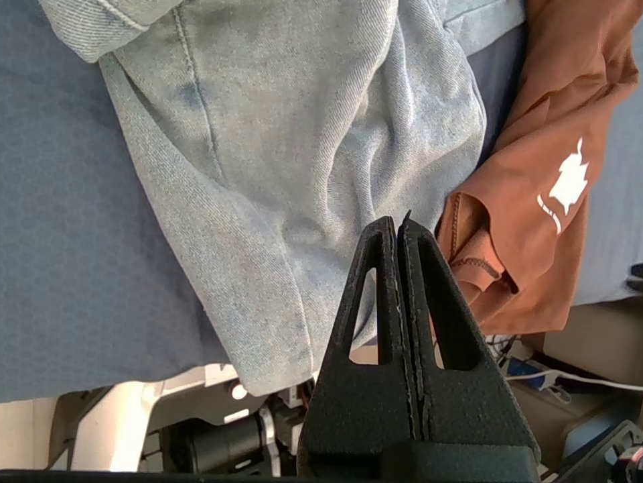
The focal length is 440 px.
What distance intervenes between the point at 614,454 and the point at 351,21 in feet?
1.889

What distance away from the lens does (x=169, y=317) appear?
26.7 centimetres

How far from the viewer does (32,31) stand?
0.648 ft

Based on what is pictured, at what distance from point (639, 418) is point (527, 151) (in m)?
1.200

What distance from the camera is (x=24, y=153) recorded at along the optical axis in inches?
8.14

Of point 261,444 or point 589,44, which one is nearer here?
point 589,44

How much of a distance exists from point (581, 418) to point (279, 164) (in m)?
1.380

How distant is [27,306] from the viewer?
228 mm

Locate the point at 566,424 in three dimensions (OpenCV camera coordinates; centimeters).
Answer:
(74.1, 55.4, 123.7)

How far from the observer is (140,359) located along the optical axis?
276 millimetres

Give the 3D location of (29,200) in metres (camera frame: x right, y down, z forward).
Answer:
(-0.136, -0.019, 0.213)

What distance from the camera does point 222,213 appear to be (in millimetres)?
226

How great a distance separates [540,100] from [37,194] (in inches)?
15.62

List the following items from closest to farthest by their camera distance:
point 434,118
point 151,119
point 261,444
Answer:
point 151,119, point 434,118, point 261,444

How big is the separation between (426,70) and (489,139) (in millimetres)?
138

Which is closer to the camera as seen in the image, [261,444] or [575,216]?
[575,216]

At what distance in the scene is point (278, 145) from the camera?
0.253 m

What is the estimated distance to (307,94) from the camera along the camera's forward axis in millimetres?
240

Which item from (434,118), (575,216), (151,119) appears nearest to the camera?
(151,119)

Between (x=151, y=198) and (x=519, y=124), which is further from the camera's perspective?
(x=519, y=124)

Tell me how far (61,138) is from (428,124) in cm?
22.6

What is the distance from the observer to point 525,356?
146.0 cm

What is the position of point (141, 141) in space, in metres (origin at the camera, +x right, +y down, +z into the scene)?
(-0.083, -0.046, 0.209)
